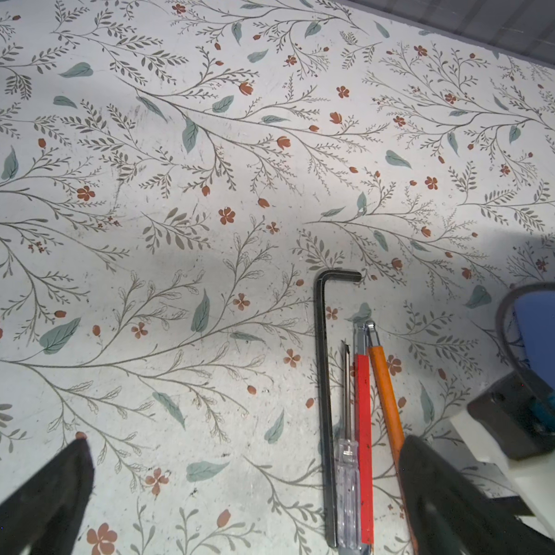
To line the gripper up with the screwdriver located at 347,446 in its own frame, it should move 0.08 meters to the right and 0.13 meters down.
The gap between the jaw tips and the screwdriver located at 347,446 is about 0.19 meters.
